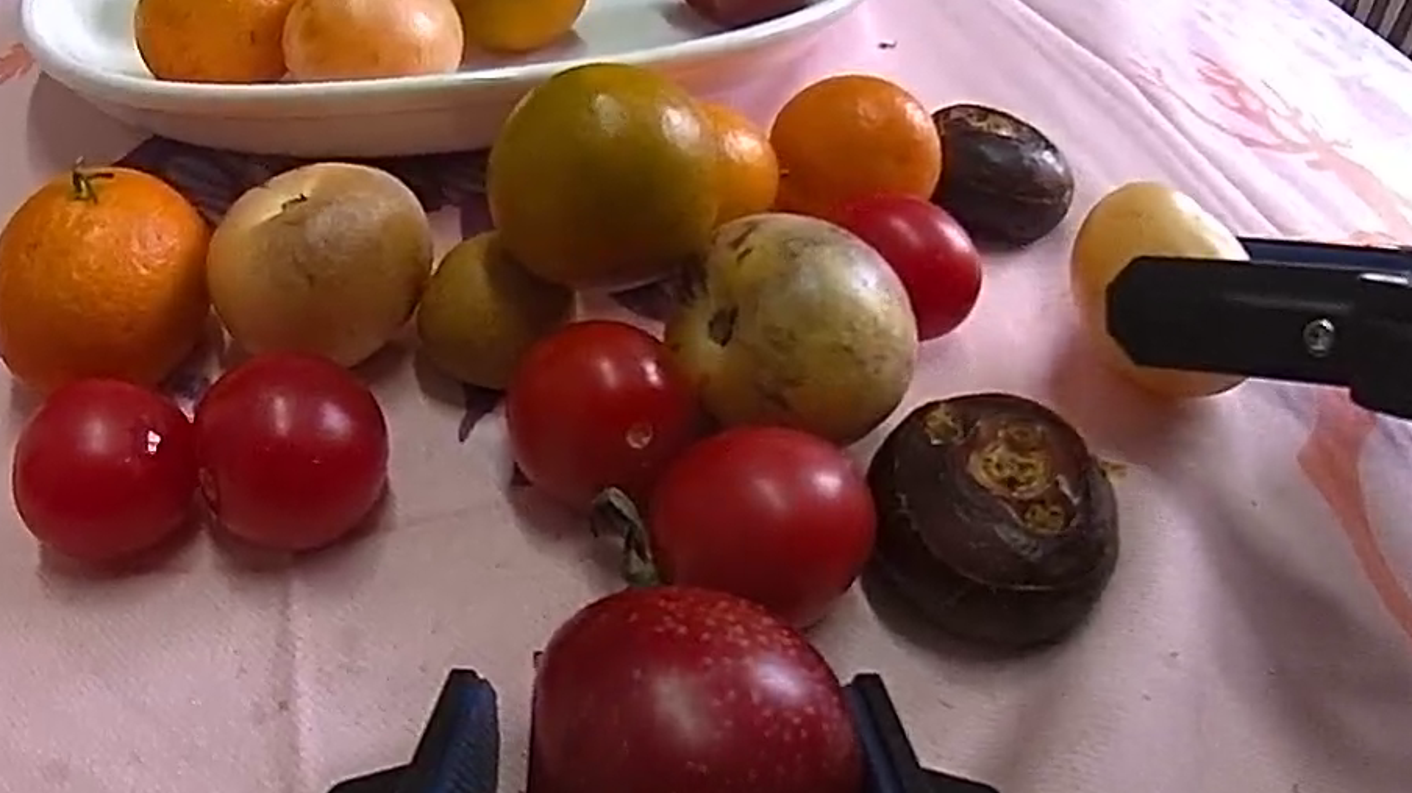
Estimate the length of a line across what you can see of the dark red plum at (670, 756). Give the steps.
Actual size ≈ 3.6 cm
Edges: (529, 749), (862, 766)
Size in pixels = sqrt((862 - 529)^2 + (766 - 749)^2) = 333 px
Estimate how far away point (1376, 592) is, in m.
0.144
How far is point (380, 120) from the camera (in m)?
0.176
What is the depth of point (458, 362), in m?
0.159
